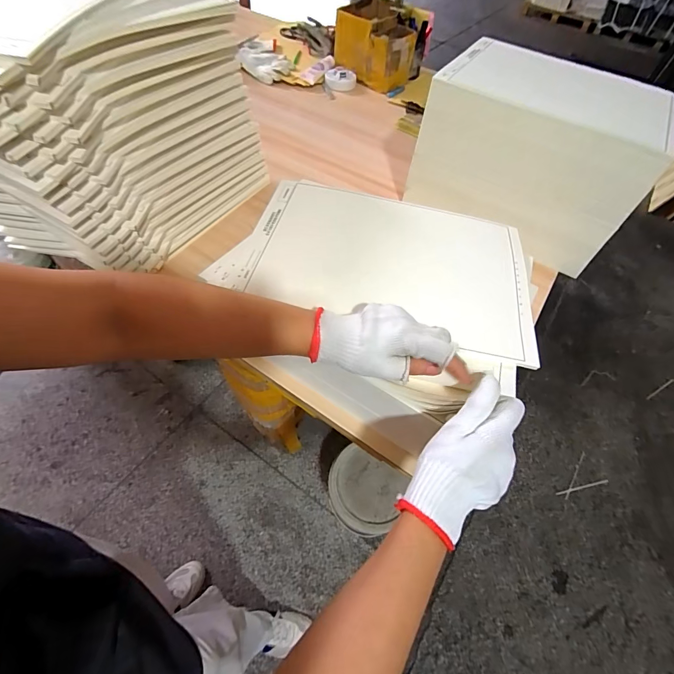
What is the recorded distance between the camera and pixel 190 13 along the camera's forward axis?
1.543ft

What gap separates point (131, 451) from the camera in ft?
4.202

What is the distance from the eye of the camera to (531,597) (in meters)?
1.075

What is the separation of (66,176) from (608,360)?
1.887 m

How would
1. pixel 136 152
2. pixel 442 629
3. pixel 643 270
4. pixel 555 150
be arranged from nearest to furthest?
pixel 136 152, pixel 555 150, pixel 442 629, pixel 643 270

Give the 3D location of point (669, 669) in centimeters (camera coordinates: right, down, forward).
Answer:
(92.4, 92.3, 99.0)

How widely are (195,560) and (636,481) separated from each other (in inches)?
59.47

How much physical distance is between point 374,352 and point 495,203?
49.4 centimetres

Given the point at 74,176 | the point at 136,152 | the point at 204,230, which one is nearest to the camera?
the point at 74,176

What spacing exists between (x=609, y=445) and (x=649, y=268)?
44.60 inches

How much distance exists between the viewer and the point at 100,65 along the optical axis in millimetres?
413

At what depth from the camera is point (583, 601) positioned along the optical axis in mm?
1069

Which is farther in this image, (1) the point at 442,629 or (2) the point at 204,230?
(1) the point at 442,629

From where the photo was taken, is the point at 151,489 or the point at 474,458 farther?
the point at 151,489

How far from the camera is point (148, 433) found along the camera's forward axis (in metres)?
1.319

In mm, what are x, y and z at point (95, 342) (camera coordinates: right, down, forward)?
(-200, 5, 304)

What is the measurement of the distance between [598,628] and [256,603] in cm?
98.9

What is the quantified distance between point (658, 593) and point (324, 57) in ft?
6.399

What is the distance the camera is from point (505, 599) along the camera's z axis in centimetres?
107.1

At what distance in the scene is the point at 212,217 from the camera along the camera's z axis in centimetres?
69.2

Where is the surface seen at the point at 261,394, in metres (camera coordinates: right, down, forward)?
(-0.165, 0.126, 0.796)

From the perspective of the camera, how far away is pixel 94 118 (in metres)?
0.433

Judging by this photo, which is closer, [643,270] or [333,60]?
[333,60]
